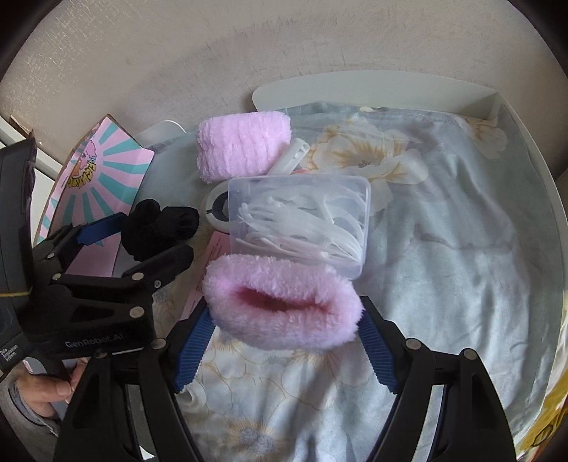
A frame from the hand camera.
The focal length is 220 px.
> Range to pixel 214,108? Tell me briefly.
0.20 metres or so.
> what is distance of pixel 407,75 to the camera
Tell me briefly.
About 0.13 metres.
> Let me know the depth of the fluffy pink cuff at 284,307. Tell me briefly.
Somewhere near 0.10 metres.
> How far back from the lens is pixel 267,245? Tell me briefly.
The camera is 0.12 metres from pixel 267,245.
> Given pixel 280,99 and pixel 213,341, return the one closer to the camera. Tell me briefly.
It's pixel 213,341.
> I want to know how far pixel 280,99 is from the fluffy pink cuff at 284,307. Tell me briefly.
roughly 0.18 metres
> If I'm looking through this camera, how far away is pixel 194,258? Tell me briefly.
Maybe 0.16 metres.
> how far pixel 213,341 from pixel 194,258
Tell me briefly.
Straight line: 0.07 metres.
